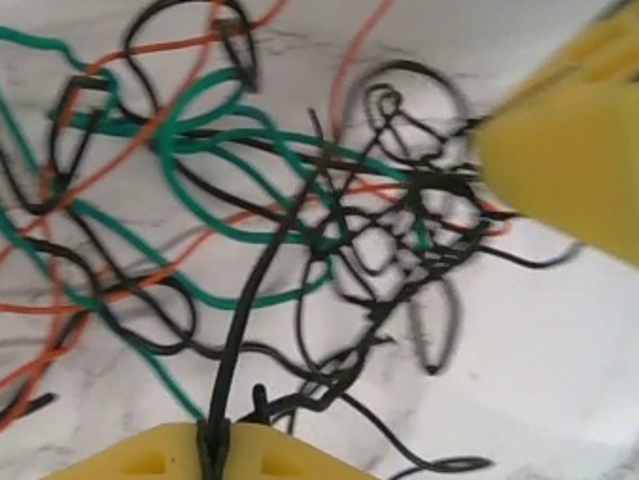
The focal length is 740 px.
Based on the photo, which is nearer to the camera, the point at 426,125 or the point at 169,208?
the point at 169,208

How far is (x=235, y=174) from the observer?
0.222 metres

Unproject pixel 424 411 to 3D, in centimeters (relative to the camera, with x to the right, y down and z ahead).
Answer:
(3.2, 5.4, 24.0)

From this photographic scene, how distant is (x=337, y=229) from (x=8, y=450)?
0.116 m

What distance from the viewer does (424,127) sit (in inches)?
10.08

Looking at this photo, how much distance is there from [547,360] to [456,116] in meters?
0.088

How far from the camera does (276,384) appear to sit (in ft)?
0.718

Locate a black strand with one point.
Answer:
[239, 335]

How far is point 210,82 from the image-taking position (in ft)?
0.716

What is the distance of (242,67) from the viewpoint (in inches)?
8.77

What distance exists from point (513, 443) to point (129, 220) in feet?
0.476

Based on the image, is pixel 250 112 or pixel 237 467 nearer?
pixel 237 467

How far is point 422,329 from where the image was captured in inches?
9.60

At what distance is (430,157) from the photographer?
25.5cm

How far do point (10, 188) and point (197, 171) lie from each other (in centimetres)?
5.5

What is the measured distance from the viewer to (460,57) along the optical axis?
26.7 centimetres

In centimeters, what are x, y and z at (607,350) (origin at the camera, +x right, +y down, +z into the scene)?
(10.0, 3.9, 27.6)
